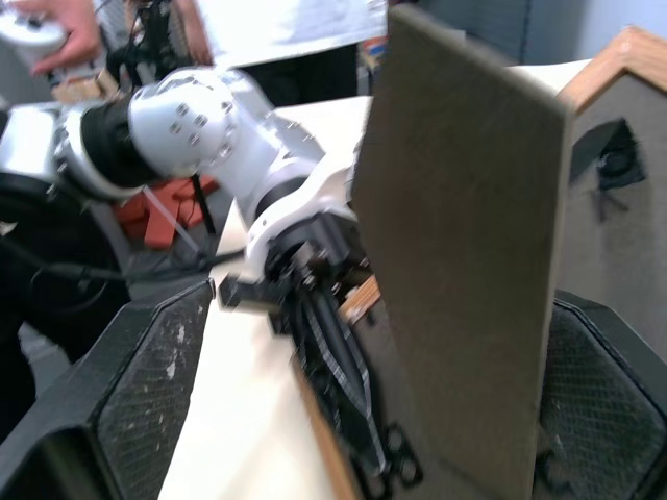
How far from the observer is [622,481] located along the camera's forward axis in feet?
0.204

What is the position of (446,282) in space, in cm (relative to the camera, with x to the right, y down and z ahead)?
(2.2, 0.6, 7.7)

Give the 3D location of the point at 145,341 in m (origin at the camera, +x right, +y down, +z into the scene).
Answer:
(-0.029, 0.015, 0.065)

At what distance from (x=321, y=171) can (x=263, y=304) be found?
68 mm

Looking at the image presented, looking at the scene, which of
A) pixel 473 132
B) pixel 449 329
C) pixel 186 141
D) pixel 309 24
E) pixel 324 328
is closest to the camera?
pixel 473 132

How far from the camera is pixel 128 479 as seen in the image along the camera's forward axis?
60 millimetres

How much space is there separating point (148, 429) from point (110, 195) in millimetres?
251

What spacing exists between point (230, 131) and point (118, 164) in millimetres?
80

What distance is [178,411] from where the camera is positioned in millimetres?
77

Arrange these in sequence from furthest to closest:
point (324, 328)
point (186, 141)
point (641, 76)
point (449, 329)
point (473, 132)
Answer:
point (186, 141) → point (324, 328) → point (641, 76) → point (449, 329) → point (473, 132)

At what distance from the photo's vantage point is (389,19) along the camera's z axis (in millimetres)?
61

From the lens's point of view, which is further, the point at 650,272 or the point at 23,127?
the point at 23,127

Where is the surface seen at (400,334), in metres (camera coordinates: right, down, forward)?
(0.017, 0.020, 0.096)

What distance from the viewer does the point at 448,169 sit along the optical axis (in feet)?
0.210

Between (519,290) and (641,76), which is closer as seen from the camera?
(519,290)

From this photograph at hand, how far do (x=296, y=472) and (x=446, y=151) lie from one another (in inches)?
7.40

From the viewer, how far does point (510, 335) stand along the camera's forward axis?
7.3 centimetres

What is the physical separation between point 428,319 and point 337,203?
12.4cm

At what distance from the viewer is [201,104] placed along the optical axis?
0.233m

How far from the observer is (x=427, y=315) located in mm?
85

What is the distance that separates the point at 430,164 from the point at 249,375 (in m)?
0.215

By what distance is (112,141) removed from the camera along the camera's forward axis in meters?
0.250
